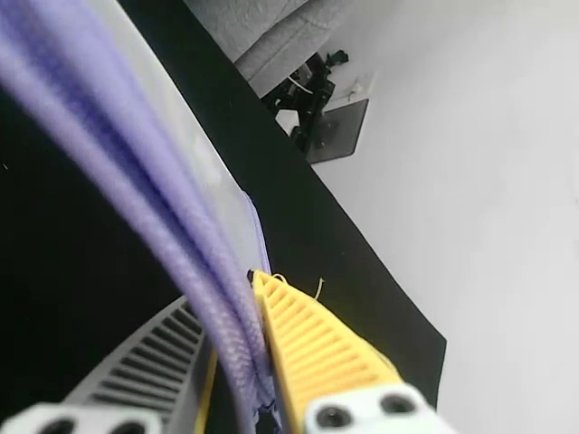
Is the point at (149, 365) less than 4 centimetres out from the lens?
No.
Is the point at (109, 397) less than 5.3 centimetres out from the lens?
No.
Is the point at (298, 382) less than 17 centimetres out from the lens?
Yes.
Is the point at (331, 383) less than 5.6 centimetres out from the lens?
No.
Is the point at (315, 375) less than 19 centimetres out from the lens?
Yes.
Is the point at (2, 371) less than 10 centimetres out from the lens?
No.
